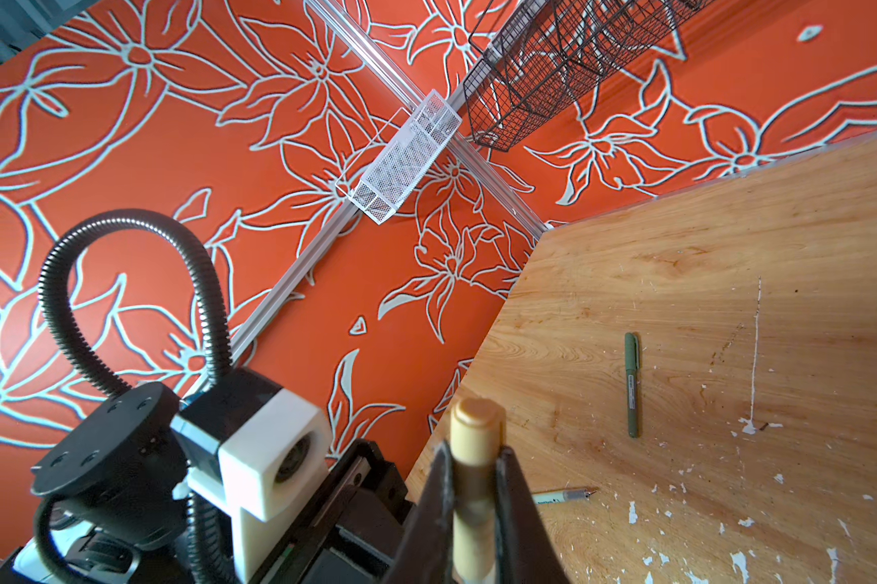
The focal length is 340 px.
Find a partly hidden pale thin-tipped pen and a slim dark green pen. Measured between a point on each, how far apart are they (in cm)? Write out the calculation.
Partly hidden pale thin-tipped pen: pixel (566, 495), depth ≈ 41.7 cm
Slim dark green pen: pixel (633, 384), depth ≈ 43.8 cm
Offset across the image ≈ 15.2 cm
Depth offset = 43.8 − 41.7 = 2.1 cm
Distance = √(offset across the image² + depth offset²) = √(15.2² + 2.1²) = 15.3 cm
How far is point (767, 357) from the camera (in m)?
0.348
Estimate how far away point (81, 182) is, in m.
0.565
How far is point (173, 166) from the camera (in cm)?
62.3
